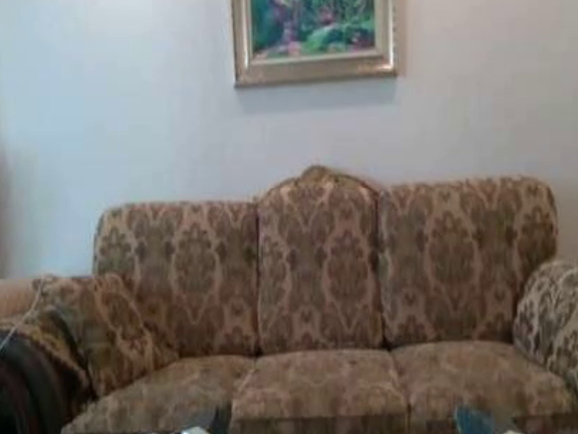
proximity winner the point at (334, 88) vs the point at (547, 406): The point at (547, 406)
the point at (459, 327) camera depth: 6.0 feet
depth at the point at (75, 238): 8.0 feet
